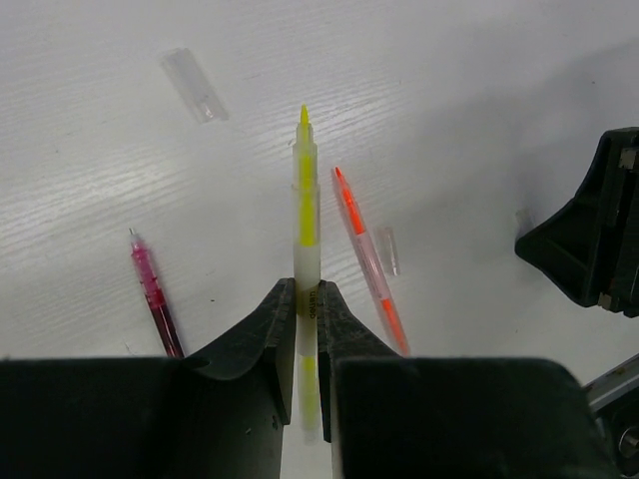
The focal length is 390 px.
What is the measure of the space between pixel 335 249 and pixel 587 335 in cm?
23.6

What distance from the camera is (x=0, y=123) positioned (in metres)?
0.201

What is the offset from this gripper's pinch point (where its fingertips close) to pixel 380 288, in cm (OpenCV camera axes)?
(4.6, 1.3, 11.6)

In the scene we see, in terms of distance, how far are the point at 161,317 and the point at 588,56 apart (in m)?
0.359

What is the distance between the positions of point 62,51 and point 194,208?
0.105 metres

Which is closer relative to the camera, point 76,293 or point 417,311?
point 76,293

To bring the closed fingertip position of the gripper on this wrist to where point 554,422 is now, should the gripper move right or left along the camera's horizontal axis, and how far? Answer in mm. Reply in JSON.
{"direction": "right", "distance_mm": 24}

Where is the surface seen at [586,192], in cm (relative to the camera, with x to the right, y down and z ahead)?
(15.1, -3.0, 22.2)

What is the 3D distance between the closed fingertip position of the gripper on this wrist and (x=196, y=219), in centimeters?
11.2

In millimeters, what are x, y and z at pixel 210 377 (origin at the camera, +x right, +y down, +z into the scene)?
(-12, 14, 42)

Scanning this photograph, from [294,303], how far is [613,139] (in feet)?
0.603

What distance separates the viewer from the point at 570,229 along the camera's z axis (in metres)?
0.243

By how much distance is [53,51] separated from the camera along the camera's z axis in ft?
0.669

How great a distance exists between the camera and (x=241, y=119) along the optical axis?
0.764 ft

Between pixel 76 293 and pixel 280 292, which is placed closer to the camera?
pixel 280 292

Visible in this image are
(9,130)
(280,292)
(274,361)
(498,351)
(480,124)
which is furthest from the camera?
(498,351)

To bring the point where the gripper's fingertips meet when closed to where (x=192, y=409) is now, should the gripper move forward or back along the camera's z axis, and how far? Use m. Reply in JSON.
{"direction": "back", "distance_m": 0.110}

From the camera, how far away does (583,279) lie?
0.757 ft

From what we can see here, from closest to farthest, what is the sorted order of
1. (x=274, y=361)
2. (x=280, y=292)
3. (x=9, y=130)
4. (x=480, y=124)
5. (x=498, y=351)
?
1. (x=274, y=361)
2. (x=280, y=292)
3. (x=9, y=130)
4. (x=480, y=124)
5. (x=498, y=351)

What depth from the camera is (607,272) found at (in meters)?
0.215

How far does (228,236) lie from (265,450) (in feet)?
0.585

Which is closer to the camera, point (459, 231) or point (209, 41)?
point (209, 41)

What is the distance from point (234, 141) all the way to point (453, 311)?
194mm

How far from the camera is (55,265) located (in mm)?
213

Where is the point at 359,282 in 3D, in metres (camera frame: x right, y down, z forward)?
(0.025, 0.025, 0.264)

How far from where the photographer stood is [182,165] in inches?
8.91

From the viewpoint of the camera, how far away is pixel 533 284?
304mm
